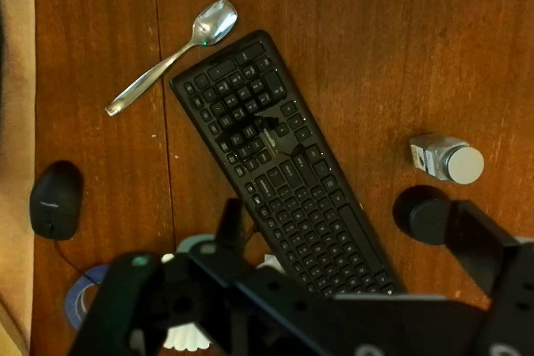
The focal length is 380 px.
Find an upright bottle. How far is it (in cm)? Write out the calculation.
Position in the image: (431, 152)
Edge pixels: (411, 152), (484, 166)
Apparent size = √((484 − 411)² + (166 − 152)²) = 74 px
Real size ≈ 9.3 cm
Depth = focal length × real size ÷ apparent size = 380 × 9.3 ÷ 74 = 47.8 cm
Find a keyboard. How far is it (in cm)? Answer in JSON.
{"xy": [289, 174], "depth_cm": 49.6}
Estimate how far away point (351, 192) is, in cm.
51.6
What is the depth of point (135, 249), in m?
0.530
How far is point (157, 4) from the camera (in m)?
0.462
